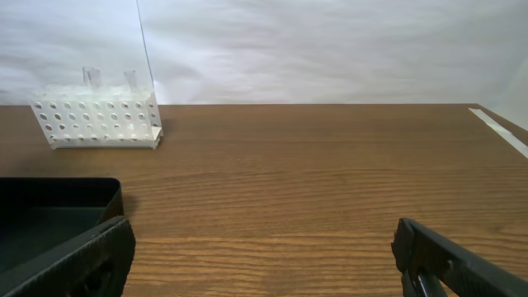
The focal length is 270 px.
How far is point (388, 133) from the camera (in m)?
0.526
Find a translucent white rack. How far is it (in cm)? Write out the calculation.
Pixel: (92, 115)
Edge pixels: (95, 69), (96, 146)
Size in the image = √((96 − 95)² + (146 − 69)²) = 77 px
Actual size ≈ 12.8 cm
Depth = focal length × actual size / size in the image = 270 × 12.8 / 77 = 44.9 cm
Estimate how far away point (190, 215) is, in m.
0.334
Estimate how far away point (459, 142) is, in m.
0.506
